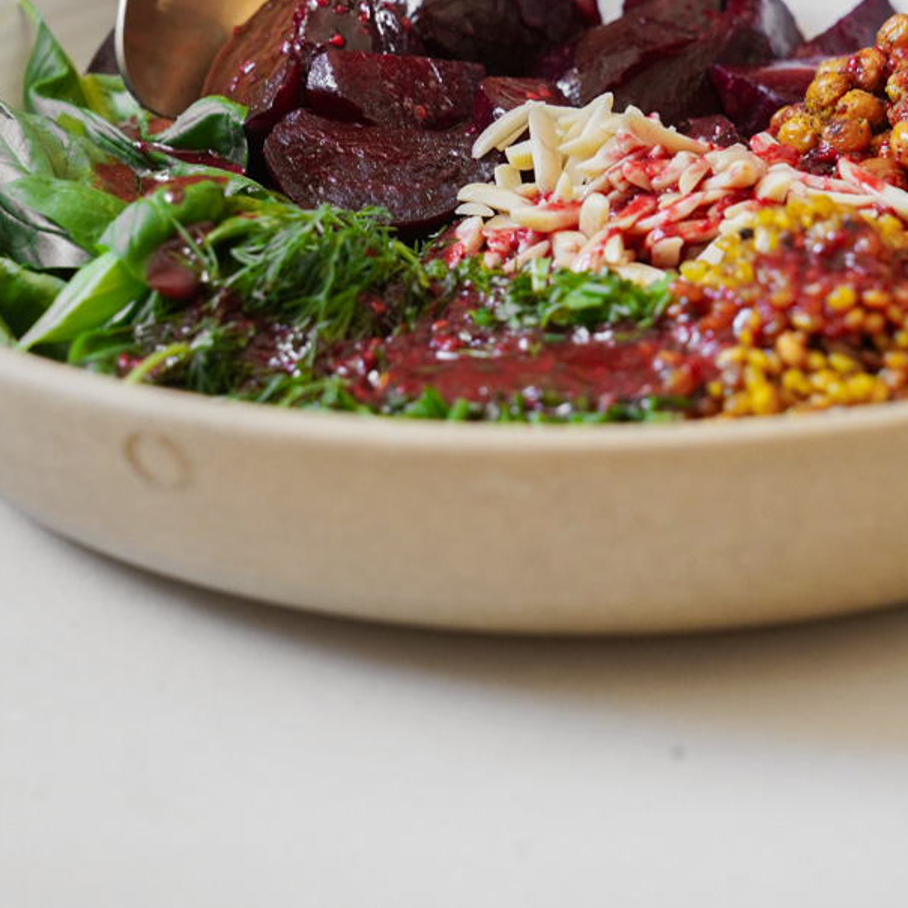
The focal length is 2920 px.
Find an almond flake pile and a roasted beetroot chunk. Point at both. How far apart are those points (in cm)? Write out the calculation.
Almond flake pile: at (627, 191), depth ≈ 58.8 cm
Roasted beetroot chunk: at (373, 169), depth ≈ 60.6 cm
Offset in the image plane ≈ 5.3 cm
Depth offset = 60.6 − 58.8 = 1.8 cm
Straight-line distance = √(offset in the image plane² + depth offset²) = √(5.3² + 1.8²) = 5.6 cm
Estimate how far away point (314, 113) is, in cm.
62.3
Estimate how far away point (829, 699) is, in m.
0.506
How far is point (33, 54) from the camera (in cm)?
63.9
